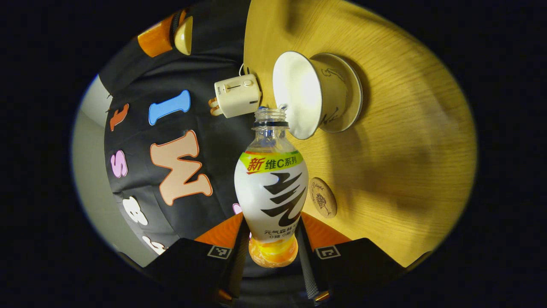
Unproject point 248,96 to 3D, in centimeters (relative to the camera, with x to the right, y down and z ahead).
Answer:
(-7.8, -22.5, 40.8)

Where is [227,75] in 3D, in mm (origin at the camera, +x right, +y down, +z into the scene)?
(-266, -545, 643)

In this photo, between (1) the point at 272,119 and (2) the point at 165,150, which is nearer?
(1) the point at 272,119

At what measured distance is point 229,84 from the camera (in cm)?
38.2

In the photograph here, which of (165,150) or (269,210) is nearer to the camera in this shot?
(269,210)

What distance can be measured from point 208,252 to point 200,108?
0.744m

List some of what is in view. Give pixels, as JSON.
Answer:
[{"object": "table", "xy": [405, 128]}, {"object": "water bottle", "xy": [272, 192]}, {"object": "teacup", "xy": [305, 94]}, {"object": "coaster", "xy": [323, 197]}]

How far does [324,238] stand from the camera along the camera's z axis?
0.080 m

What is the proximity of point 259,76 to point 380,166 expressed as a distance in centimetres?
47.2

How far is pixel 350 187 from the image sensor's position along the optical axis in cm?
15.7

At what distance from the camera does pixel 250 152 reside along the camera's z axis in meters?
0.094

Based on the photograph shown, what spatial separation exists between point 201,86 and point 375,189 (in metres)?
0.875

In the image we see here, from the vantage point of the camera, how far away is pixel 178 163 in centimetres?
56.3

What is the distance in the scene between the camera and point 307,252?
2.60 inches

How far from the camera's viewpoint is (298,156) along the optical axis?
94mm

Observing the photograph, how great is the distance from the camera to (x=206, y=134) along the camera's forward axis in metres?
0.608

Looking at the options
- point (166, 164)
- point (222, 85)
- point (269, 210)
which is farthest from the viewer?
point (166, 164)

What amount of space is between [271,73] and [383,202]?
380 millimetres
